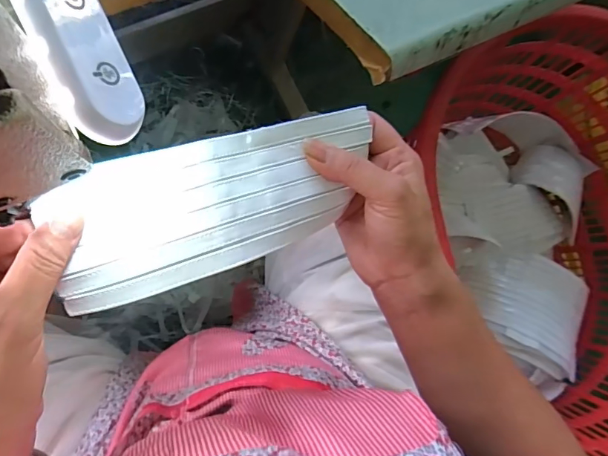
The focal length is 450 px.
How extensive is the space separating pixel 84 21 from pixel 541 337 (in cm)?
78.8

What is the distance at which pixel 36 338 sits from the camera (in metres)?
0.20

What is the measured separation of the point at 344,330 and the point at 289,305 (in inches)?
2.78

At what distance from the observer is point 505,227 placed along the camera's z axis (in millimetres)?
819

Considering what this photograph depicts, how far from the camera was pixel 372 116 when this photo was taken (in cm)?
32.9

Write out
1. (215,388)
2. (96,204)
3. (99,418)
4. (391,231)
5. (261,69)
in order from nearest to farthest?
(96,204) < (391,231) < (215,388) < (99,418) < (261,69)

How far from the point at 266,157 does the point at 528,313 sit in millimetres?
648

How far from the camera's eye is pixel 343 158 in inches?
11.83

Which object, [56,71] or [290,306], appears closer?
[56,71]

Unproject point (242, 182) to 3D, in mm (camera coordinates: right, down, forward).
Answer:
(-38, -28, 273)

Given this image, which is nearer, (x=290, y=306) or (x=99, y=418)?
(x=99, y=418)

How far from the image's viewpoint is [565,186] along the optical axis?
0.84 m

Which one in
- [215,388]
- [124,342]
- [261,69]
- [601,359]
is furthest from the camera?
[261,69]

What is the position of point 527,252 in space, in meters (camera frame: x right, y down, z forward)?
(0.392, 0.044, 0.826)

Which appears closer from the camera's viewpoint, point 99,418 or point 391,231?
point 391,231

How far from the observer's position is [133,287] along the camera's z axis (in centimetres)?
24.6

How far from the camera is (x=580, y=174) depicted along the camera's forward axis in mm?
863

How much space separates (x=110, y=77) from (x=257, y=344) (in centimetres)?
37.4

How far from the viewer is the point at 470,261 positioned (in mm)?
838

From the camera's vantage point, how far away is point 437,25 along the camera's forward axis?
43.7cm

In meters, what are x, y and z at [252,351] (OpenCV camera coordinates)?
(-0.056, 0.134, 0.486)

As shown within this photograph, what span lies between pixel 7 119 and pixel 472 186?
81.1cm

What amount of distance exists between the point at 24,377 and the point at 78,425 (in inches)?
12.46
